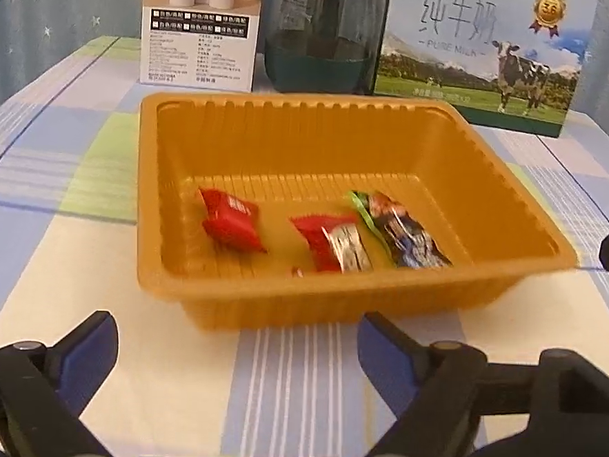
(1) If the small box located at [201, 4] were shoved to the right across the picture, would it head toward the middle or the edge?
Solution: the middle
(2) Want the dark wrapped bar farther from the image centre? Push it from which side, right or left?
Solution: left
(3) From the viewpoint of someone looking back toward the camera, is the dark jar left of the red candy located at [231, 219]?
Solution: yes
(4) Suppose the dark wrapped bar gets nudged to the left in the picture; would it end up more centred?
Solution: yes
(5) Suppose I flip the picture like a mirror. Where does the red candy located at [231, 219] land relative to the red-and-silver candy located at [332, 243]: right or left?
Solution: right
